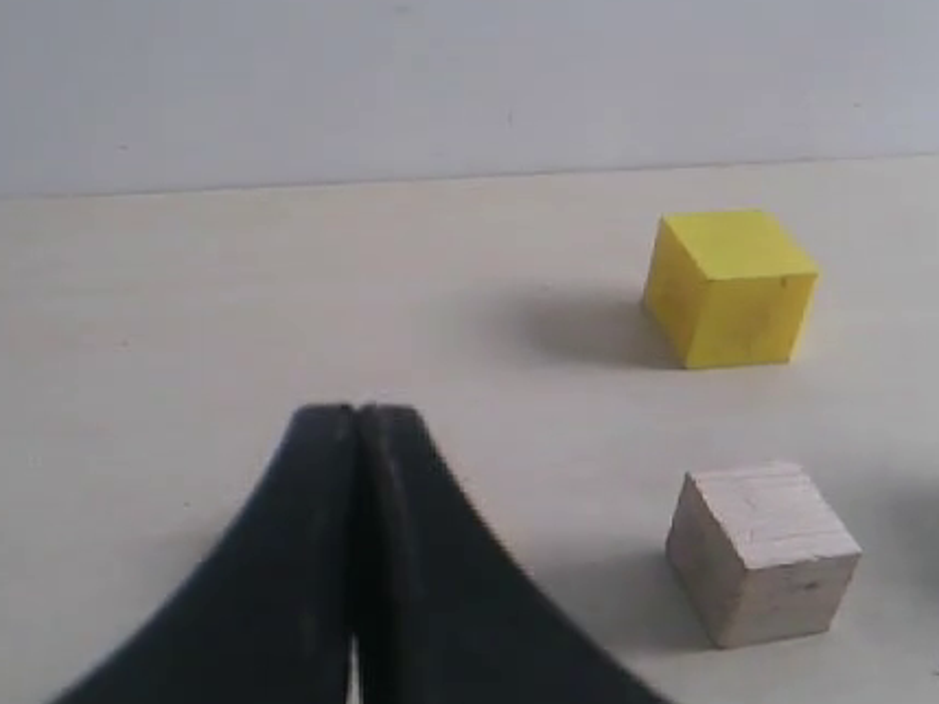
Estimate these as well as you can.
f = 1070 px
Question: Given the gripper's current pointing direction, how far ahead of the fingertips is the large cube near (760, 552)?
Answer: 24.0 centimeters.

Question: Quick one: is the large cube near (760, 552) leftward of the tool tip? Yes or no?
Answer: No.

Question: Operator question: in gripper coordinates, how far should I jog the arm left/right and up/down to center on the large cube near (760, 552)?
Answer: Right 15.3 centimeters; down 20.0 centimeters.

